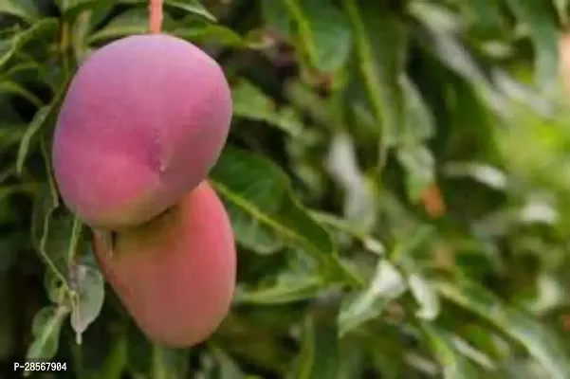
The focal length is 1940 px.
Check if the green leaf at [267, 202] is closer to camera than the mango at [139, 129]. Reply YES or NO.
NO

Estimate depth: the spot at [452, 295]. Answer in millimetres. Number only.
1262

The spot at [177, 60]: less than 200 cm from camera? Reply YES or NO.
YES

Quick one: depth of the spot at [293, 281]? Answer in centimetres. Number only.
119.2

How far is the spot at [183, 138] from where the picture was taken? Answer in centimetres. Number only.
93.9

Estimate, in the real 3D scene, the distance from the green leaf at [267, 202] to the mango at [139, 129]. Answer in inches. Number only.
8.8

